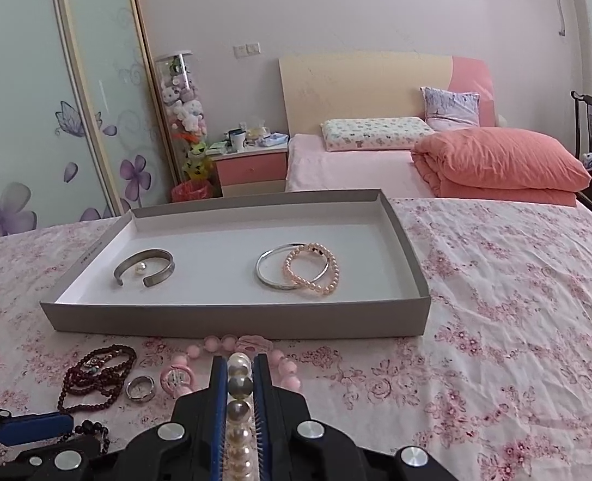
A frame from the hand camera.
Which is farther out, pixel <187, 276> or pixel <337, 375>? Pixel <187, 276>
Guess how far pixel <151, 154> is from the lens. Roughly 6.6 ft
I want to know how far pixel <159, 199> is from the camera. Roughly 6.9 ft
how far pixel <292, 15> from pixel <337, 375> Roughly 7.5 ft
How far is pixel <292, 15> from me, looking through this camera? Roughly 6.1 ft
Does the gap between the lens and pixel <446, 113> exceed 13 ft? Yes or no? No
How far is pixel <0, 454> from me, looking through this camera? Roughly 0.4 ft
